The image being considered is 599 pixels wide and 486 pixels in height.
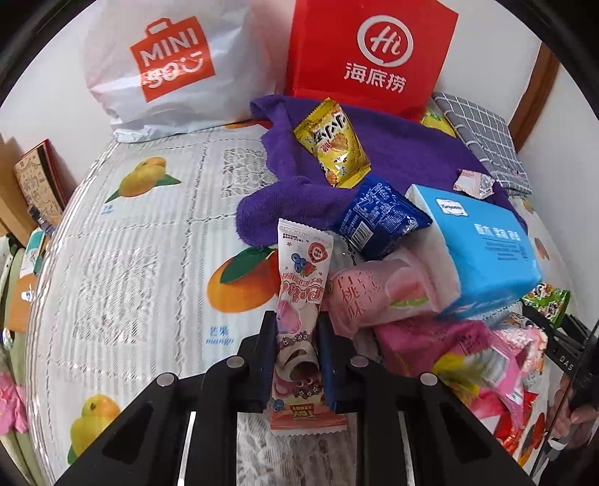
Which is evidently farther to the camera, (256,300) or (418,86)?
(418,86)

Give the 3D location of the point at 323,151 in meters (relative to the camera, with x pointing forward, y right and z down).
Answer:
(0.194, 0.025, -0.100)

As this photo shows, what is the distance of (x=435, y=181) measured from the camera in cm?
25.0

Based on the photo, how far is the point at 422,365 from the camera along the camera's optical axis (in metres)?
0.092

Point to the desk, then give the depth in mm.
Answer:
(150, 262), 144 mm

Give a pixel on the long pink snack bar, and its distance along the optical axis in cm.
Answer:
(301,318), 11.0 cm

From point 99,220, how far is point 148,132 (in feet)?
0.486

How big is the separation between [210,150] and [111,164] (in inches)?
5.59

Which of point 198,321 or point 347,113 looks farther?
point 347,113

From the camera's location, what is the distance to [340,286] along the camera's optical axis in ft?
0.441

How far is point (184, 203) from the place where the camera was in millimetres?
177

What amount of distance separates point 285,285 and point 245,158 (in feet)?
0.526

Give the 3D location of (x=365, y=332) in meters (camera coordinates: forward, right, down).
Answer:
(0.138, 0.045, 0.047)

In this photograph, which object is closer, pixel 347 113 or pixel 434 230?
pixel 434 230

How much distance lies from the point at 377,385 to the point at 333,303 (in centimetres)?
6.9

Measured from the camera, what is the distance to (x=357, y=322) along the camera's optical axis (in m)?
0.123

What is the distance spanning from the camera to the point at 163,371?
10.8 centimetres

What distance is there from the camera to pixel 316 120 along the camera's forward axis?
192 millimetres

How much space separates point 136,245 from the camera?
150 mm
